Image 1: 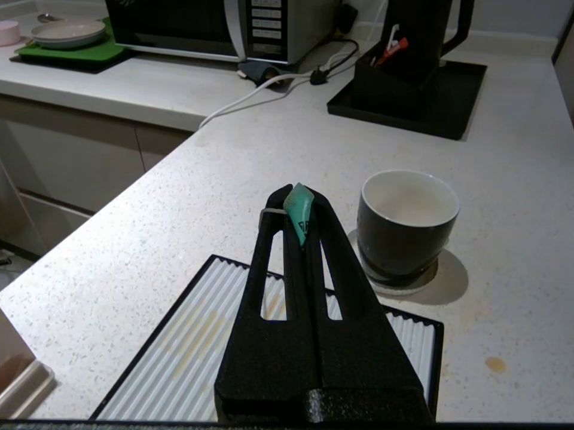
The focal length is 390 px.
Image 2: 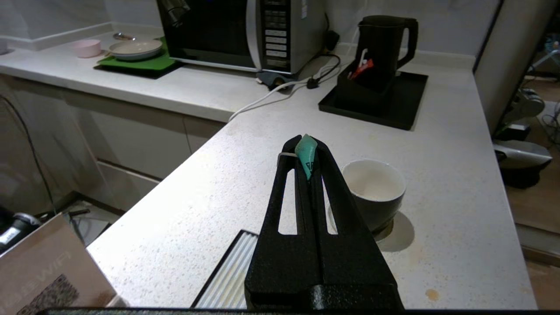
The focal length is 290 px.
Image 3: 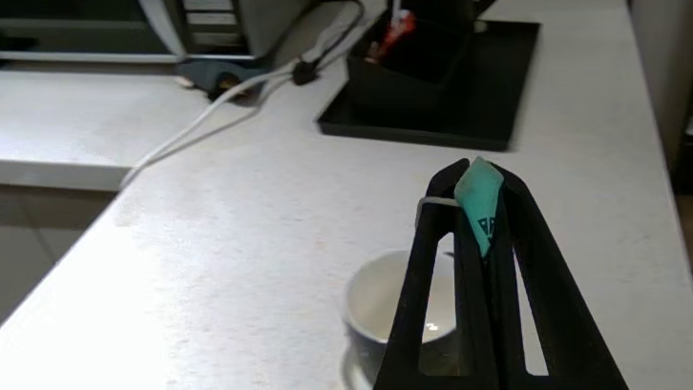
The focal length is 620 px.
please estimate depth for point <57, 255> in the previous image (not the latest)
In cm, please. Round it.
28 centimeters or so.
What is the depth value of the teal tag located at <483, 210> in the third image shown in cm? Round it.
It's about 10 centimeters away.
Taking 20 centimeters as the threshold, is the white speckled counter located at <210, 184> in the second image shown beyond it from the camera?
yep
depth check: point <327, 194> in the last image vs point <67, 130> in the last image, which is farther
My answer is point <67, 130> in the last image.
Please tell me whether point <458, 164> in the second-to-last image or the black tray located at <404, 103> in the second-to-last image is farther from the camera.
My answer is the black tray located at <404, 103> in the second-to-last image.
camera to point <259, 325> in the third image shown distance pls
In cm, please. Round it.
It's about 55 centimeters away.
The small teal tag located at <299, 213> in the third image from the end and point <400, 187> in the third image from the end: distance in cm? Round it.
About 33 centimeters apart.
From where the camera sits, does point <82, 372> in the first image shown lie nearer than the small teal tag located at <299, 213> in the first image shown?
nope
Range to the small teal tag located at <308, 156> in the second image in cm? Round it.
Its depth is about 11 centimeters.
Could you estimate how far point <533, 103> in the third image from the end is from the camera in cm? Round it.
Maybe 78 centimeters.
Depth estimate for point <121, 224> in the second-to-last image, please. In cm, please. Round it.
Somewhere near 46 centimeters.
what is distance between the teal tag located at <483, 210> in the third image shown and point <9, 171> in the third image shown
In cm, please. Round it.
Straight line: 87 centimeters.
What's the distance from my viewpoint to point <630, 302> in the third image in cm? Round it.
Depth: 51 centimeters.
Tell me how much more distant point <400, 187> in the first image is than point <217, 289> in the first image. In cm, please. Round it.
It's 20 centimeters farther away.
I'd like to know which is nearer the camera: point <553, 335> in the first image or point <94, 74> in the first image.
Point <553, 335> in the first image is in front.
